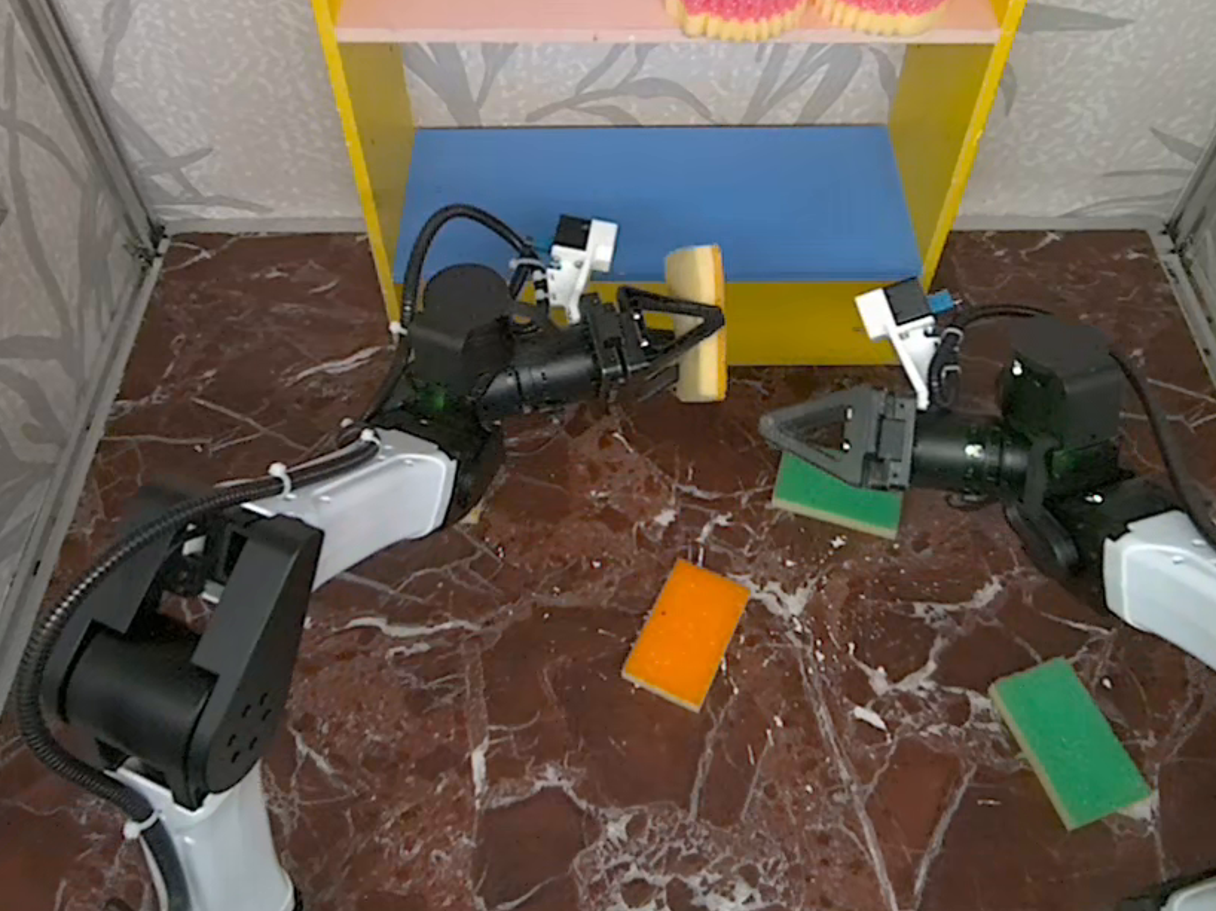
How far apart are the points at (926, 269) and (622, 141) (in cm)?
34.2
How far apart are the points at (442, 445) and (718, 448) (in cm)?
40.9
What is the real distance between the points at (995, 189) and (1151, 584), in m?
0.733
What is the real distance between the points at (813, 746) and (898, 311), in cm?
36.6
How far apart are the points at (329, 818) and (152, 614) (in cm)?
39.2
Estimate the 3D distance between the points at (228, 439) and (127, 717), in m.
0.591
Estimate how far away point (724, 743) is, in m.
0.876
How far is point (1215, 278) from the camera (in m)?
1.244
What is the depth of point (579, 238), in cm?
82.5
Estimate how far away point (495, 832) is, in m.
0.832
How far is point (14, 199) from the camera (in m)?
1.031
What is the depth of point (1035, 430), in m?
0.686
